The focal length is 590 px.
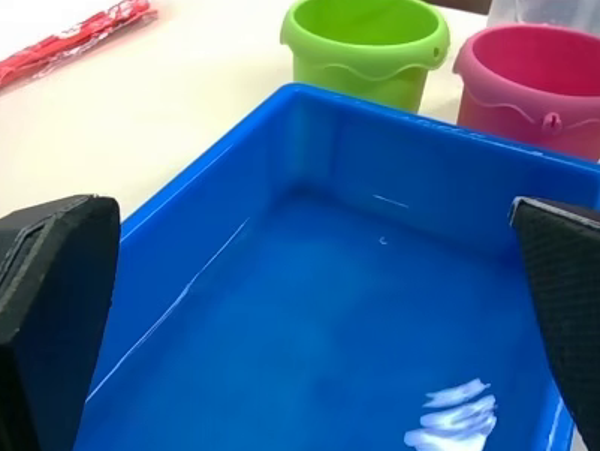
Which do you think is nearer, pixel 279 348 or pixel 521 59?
pixel 279 348

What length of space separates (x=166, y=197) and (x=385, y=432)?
14.2 cm

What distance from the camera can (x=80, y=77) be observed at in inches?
21.30

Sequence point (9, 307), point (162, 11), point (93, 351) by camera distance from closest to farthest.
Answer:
point (9, 307), point (93, 351), point (162, 11)

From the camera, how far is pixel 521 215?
9.7 cm

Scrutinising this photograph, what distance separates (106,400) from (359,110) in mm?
206

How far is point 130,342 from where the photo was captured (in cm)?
27.3

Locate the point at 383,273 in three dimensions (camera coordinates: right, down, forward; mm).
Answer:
(47, 27, 336)

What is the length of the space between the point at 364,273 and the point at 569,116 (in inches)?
5.44

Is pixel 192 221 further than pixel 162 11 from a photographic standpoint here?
No

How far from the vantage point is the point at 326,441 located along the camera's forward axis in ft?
0.83

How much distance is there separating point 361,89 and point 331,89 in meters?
0.02

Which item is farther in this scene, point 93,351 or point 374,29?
point 374,29

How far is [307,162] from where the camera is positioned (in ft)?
1.22

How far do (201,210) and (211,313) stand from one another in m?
0.05

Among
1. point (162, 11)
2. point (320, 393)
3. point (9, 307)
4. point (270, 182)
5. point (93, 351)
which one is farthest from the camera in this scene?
point (162, 11)

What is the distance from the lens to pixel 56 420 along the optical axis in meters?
0.07

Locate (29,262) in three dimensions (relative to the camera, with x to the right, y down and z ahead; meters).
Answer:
(-0.030, 0.004, 0.065)

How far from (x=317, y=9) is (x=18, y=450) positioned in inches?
16.21

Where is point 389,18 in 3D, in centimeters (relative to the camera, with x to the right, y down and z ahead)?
(6.5, -15.2, 44.3)

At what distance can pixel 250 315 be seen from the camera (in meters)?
0.30

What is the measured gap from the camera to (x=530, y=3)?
1.491 feet

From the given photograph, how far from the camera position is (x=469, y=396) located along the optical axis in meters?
0.27
